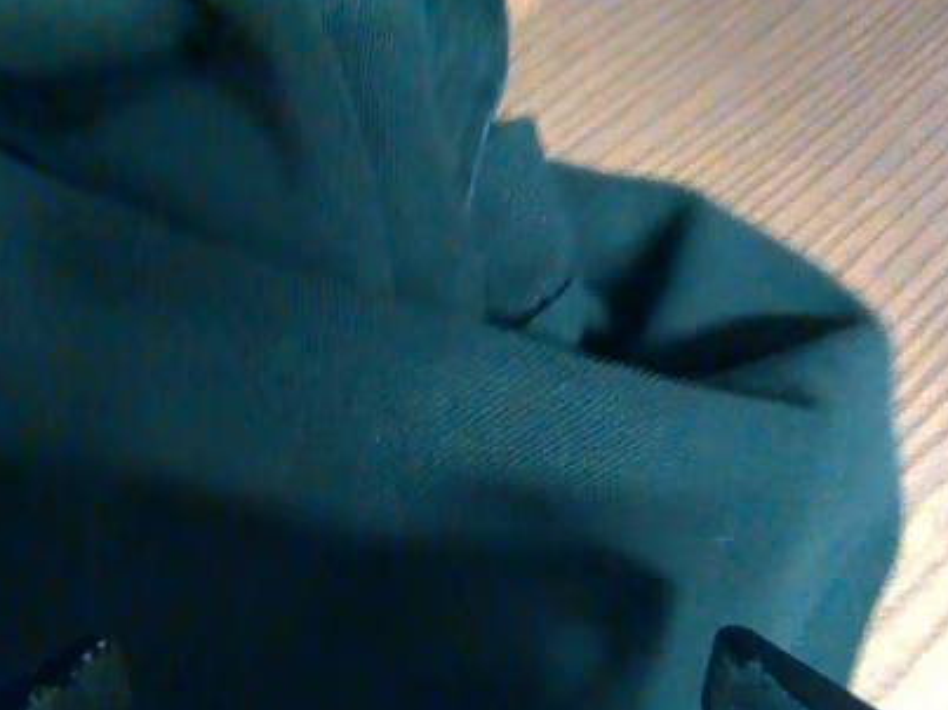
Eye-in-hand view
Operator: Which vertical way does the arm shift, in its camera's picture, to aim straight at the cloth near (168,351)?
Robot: up
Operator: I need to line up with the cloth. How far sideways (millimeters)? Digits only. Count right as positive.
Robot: -30
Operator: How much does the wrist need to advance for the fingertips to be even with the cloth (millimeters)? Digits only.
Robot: 22
